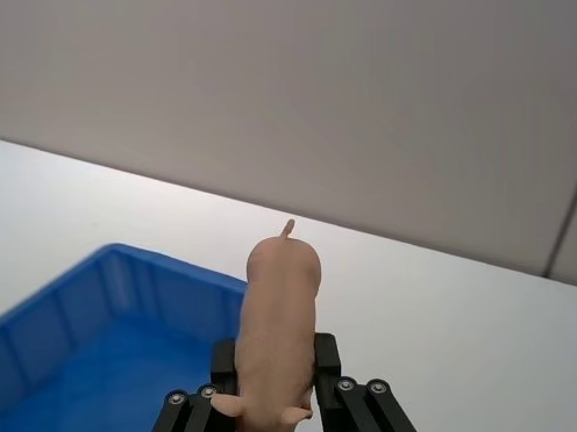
- Distance of point (545,202) from the lens?
- 0.458 m
- Work out how far point (415,152) is from the camera's viewpoint.
- 0.496 m
- Point (242,65): more than 0.4 m from the lens or not? Reply YES or NO.
- YES
- How far back from the lens is point (568,275)?
- 0.479 m
